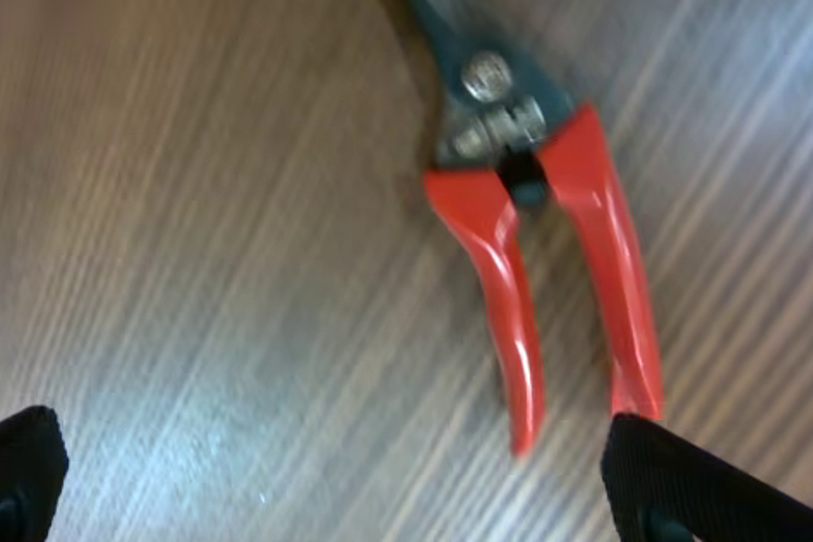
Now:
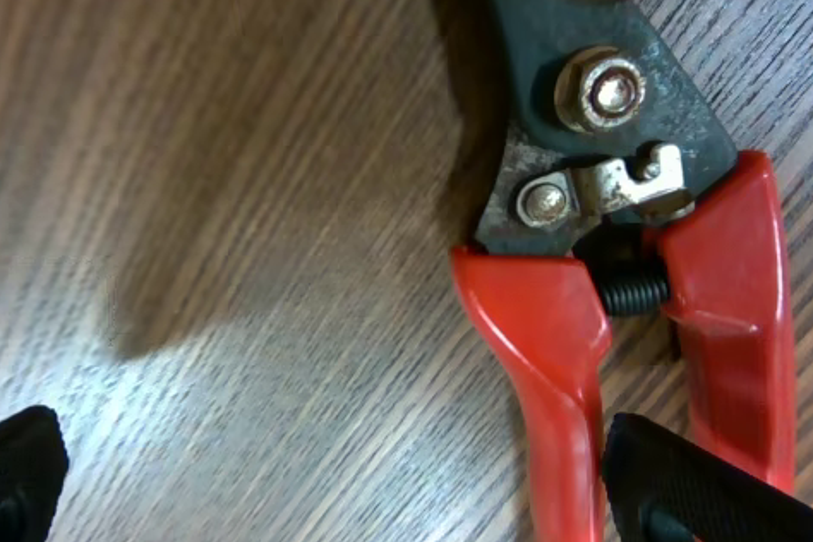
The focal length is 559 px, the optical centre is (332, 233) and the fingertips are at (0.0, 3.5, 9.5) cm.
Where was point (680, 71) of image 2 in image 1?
[533, 62]
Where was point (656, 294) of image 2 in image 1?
[541, 188]
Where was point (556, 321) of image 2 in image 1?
[481, 205]
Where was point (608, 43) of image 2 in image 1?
[488, 50]
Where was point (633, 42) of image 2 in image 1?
[501, 48]
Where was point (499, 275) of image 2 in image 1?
[447, 183]
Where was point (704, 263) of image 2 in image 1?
[564, 166]
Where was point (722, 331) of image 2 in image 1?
[583, 207]
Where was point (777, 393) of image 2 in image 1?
[620, 243]
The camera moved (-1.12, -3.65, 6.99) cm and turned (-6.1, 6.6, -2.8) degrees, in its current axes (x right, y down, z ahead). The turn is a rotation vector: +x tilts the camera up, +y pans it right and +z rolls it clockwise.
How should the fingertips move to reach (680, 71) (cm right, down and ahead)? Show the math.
Match in image 1: (533, 62)
Lens distortion: small
With the camera's turn undone = (533, 62) rotated by (6.1, -6.6, 2.8) degrees = (478, 11)
Shift in x = 478 − 680 = -202 px
Pixels from centre = 478 − 332 = 146 px
Depth = (focal length × move right − pixels from centre × move ahead) / shift = (559 × (-1.12) − 146 × 6.99) / (-202) = (-626.08 − 1020.54) / (-202) = -1646.62 / (-202) = 8.2 cm
Right of the camera = (x − centre x) × depth / focal length = (680 − 332) × 8.2 / 559 = 5.1 cm
Down from the camera = (y − centre y) × depth / focal length = (71 − 233) × 8.2 / 559 = -2.4 cm
Offset = (right, down, depth) − fingertips = (5.1, -2.4, 8.2) − (0.0, 3.5, 9.5) = (5.1, -5.9, -1.3) cm
Between the fingers? no
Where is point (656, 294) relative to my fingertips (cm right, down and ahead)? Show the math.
Match in image 1: (541, 188)
Lens distortion: small
With the camera's turn undone = (541, 188) rotated by (6.1, -6.6, 2.8) degrees = (476, 139)
Shift in x = 476 − 656 = -180 px
Pixels from centre = 476 − 332 = 144 px
Depth = (focal length × move right − pixels from centre × move ahead) / shift = (559 × (-1.12) − 144 × 6.99) / (-180) = (-626.08 − 1006.56) / (-180) = -1632.64 / (-180) = 9.1 cm
Right of the camera = (x − centre x) × depth / focal length = (656 − 332) × 9.1 / 559 = 5.3 cm
Down from the camera = (y − centre y) × depth / focal length = (294 − 233) × 9.1 / 559 = 1.0 cm
Offset = (right, down, depth) − fingertips = (5.3, 1.0, 9.1) − (0.0, 3.5, 9.5) = (5.3, -2.5, -0.4) cm
Between the fingers? no
